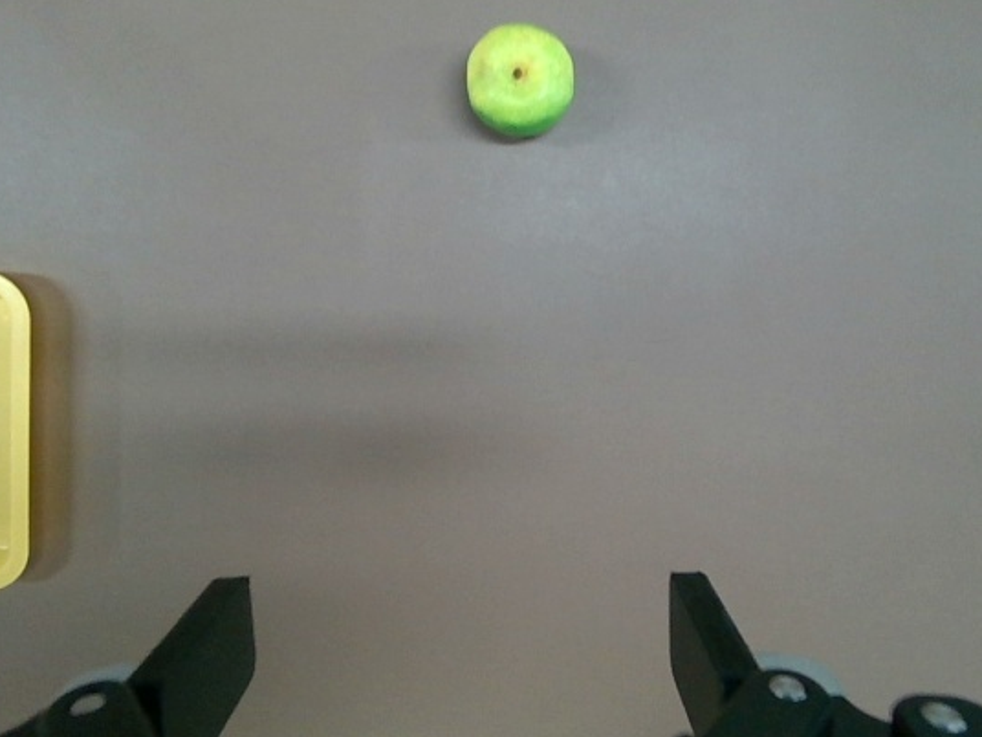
The forward distance from the fingertips along the tool axis to the apple near [523, 77] is 0.367 metres.
In my own camera frame, to point at the apple near [523, 77] I have to go up.
To line the gripper up with the apple near [523, 77], it needs to move 0.025 metres right.
